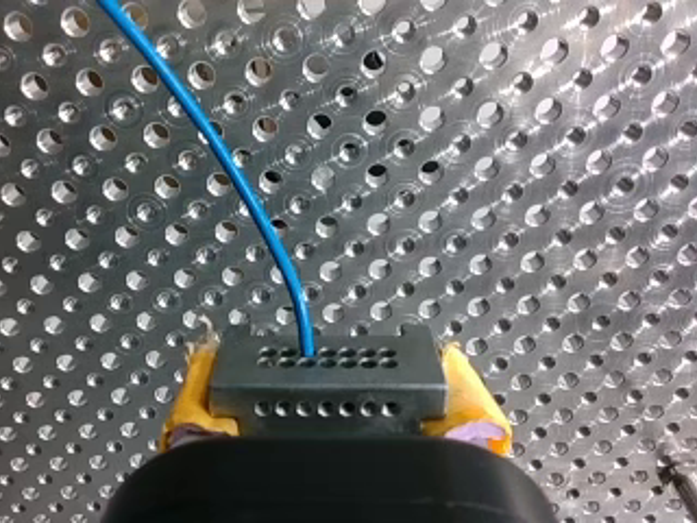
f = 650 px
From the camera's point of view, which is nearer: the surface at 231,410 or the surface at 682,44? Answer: The surface at 231,410.
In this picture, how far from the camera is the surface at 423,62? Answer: 22.9 cm.
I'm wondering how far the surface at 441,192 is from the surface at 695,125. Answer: 9.1 cm.
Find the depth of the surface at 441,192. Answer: 25.1 cm.
